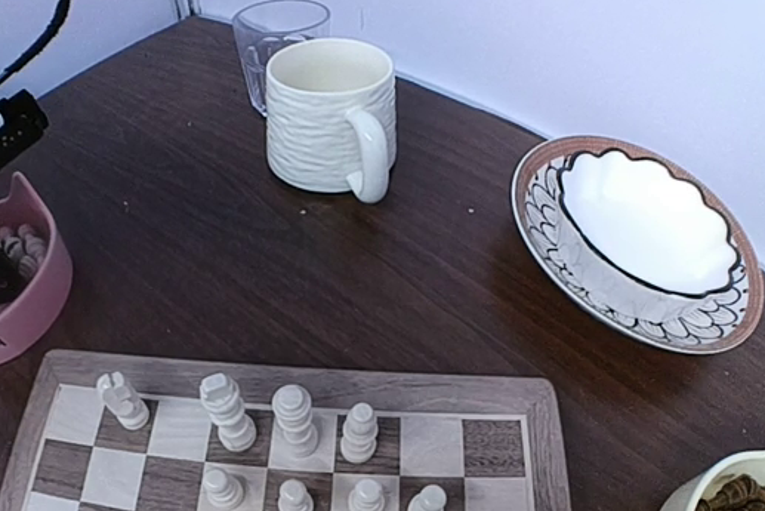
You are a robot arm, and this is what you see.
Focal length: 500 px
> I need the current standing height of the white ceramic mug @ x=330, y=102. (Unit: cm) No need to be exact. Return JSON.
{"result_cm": 9}
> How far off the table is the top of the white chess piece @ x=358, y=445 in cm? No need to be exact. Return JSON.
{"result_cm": 7}
